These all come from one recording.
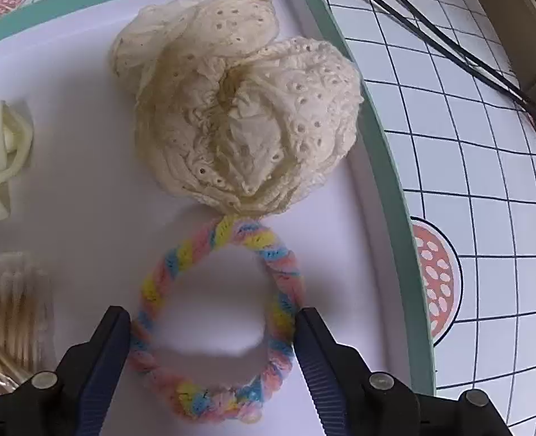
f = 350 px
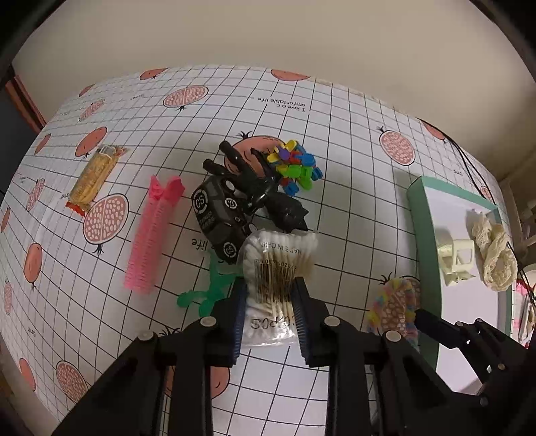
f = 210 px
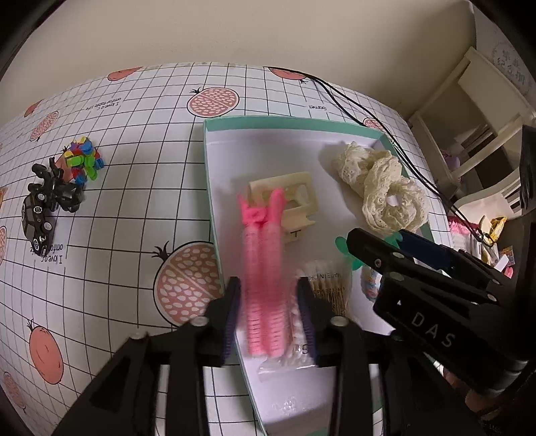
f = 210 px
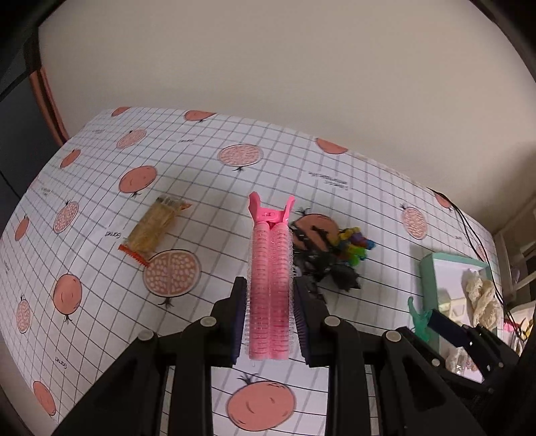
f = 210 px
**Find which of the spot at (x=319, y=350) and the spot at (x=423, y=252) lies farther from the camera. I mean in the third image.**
the spot at (x=423, y=252)

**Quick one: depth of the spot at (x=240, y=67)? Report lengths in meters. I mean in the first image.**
around 0.12 meters

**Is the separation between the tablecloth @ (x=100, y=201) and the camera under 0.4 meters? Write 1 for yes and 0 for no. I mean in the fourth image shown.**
1

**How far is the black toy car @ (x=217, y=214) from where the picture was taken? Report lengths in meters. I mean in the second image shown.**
around 0.14 meters

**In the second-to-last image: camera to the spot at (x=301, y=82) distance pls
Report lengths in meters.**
around 0.27 meters

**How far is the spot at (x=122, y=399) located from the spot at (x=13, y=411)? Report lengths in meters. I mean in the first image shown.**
around 0.07 meters

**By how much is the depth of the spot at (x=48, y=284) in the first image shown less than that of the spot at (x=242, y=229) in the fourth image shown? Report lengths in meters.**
0.13 meters

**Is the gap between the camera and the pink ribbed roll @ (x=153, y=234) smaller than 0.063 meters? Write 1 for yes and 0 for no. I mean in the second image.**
0

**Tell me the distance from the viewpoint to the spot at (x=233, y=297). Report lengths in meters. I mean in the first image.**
around 0.13 meters

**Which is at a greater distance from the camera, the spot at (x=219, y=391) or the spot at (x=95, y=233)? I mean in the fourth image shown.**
the spot at (x=95, y=233)

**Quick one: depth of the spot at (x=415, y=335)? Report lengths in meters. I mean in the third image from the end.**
around 0.13 meters

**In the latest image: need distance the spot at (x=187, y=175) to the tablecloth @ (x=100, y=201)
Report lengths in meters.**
around 0.16 meters

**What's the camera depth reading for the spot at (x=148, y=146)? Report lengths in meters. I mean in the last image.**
around 0.32 meters

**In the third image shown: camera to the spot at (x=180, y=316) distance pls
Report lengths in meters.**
around 0.14 meters

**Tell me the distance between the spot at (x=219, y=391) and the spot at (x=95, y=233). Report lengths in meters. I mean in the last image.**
around 0.27 meters

